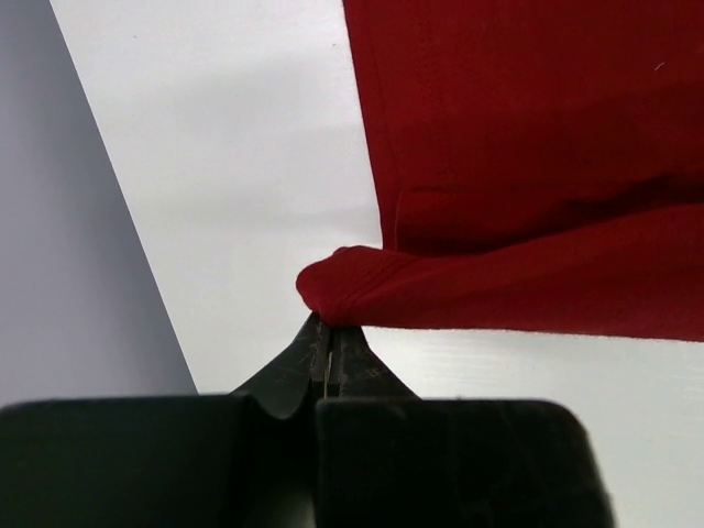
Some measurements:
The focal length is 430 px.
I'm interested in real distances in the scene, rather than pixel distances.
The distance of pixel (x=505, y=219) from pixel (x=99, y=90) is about 23.0 centimeters.
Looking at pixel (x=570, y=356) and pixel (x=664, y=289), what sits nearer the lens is pixel (x=664, y=289).
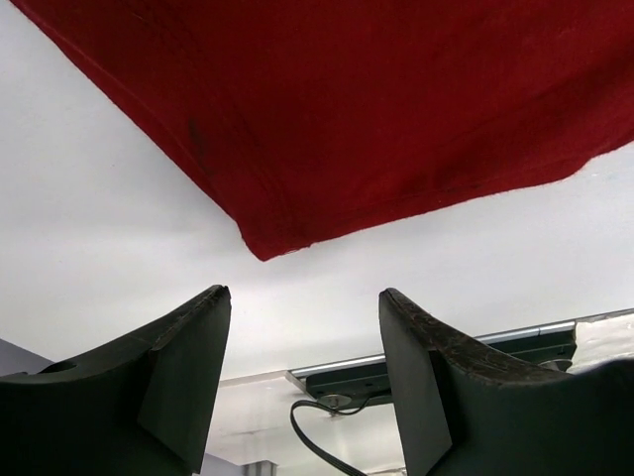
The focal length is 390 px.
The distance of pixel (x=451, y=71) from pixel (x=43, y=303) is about 23.4 centimeters.
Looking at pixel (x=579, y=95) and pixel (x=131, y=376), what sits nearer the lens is pixel (x=131, y=376).
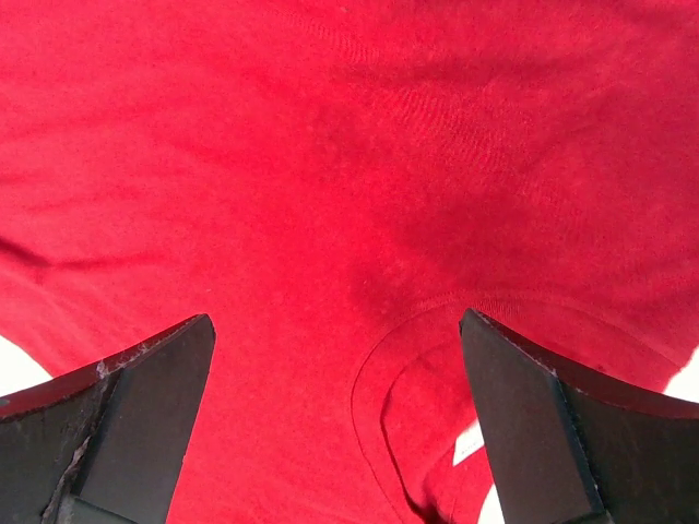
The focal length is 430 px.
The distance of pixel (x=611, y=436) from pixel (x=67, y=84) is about 28.6 centimeters.
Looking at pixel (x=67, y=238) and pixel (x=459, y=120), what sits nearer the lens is pixel (x=459, y=120).
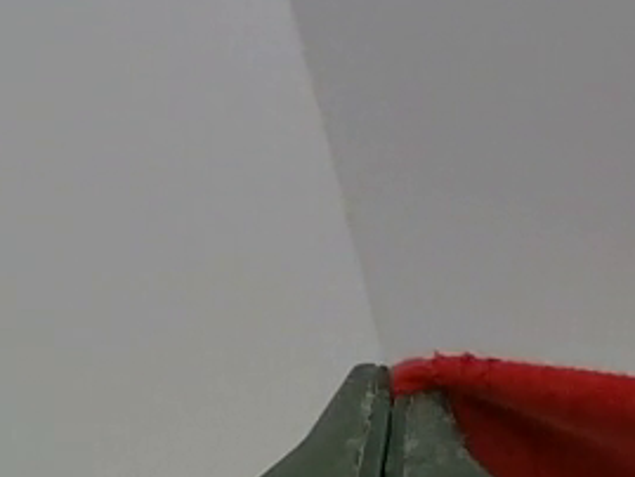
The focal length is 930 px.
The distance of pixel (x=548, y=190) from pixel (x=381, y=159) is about 11.7 centimeters.
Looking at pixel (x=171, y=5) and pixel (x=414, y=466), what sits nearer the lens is pixel (x=414, y=466).
